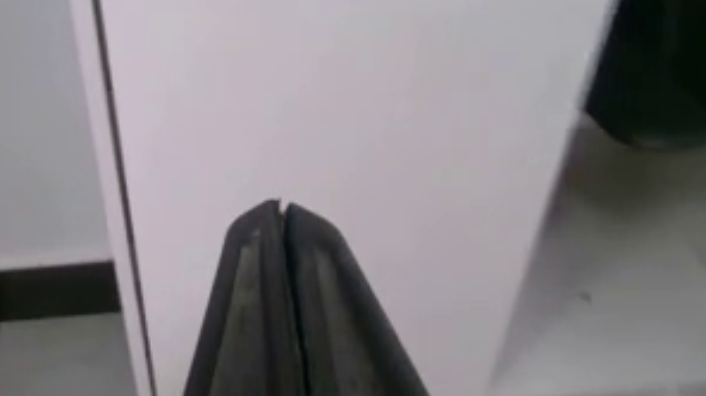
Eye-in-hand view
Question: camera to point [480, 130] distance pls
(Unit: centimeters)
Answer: About 46.5 cm.

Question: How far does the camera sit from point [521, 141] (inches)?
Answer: I'd estimate 18.8 in.

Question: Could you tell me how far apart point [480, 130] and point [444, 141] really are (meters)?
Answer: Roughly 0.021 m.

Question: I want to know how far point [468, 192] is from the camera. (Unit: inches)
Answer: Roughly 19.4 in.

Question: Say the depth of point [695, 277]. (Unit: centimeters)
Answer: 77.9 cm or so.

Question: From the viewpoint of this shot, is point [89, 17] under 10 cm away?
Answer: nope

